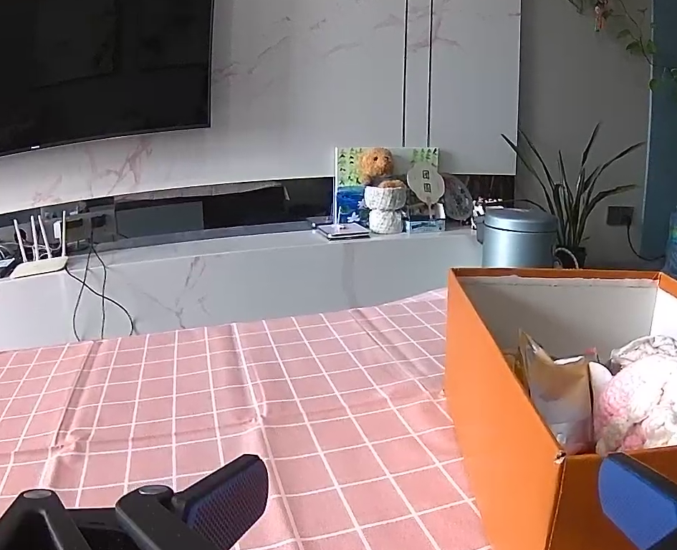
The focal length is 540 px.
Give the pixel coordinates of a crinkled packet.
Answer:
(557, 384)

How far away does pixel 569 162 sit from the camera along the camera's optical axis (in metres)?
2.07

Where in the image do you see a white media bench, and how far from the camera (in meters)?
(180, 277), 1.601 meters

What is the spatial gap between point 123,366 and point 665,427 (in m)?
0.54

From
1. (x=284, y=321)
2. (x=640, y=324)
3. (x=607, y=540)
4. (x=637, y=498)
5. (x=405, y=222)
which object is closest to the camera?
(x=637, y=498)

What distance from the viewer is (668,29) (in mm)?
1996

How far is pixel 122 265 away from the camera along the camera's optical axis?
1.55 m

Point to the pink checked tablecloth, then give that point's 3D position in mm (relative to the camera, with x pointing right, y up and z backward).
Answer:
(145, 384), at (-203, -107, -520)

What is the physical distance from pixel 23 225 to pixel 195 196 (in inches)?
24.95

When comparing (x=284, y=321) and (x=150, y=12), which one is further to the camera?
(x=150, y=12)

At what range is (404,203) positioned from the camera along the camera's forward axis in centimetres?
183.0

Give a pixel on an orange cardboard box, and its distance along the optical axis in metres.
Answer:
(503, 420), 0.257 metres

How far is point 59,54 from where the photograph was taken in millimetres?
1481

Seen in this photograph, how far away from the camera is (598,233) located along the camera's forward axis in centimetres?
220.3

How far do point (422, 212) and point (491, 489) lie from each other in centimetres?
164.9

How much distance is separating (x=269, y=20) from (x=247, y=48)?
12.4cm

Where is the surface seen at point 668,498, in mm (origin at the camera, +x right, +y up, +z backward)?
(66, -45, -86)

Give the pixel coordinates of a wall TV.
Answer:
[51, 48]

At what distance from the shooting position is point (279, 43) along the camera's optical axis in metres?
1.73

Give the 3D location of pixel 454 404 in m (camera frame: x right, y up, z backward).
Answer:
(0.090, -0.102, -0.403)

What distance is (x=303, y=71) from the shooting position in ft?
5.81

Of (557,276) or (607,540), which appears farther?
(557,276)
